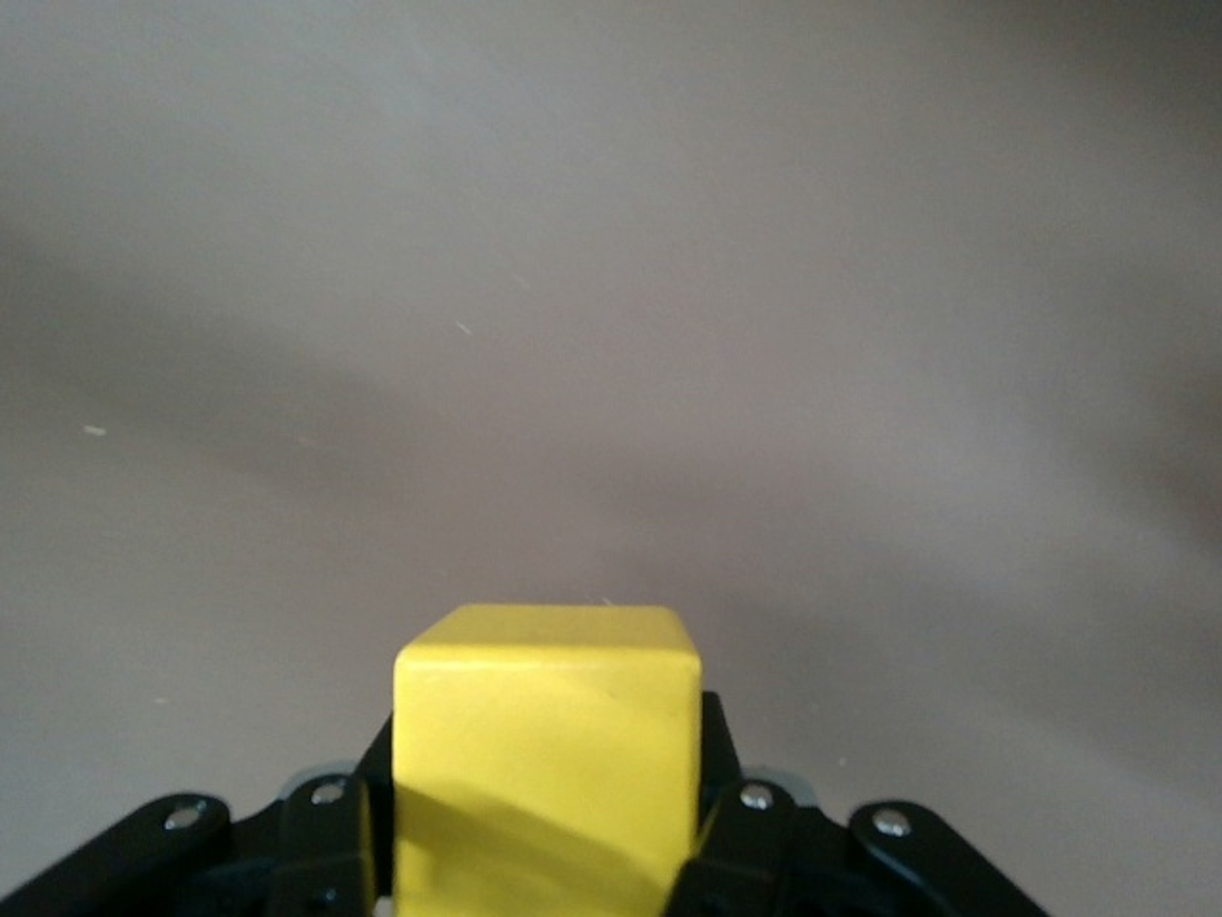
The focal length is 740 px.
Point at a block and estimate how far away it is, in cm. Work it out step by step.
Location: (548, 717)
Edge pixels: (394, 761), (697, 761)
Size in the image = 697 − 394 = 303 px
Real size ≈ 5.0 cm
Distance = focal length × real size ÷ size in the image = 740 × 5.0 ÷ 303 = 12.2 cm
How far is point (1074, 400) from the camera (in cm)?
33.5
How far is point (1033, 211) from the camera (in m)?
0.318
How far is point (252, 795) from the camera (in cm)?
39.7
